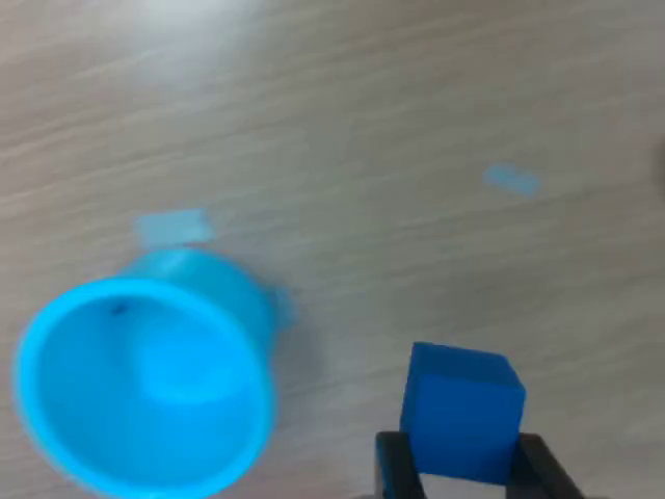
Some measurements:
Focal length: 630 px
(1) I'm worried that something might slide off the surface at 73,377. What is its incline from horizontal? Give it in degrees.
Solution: 83
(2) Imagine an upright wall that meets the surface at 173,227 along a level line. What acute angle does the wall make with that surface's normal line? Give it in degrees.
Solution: 0
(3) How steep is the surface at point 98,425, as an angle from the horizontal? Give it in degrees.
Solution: 87
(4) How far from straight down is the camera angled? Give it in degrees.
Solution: 18
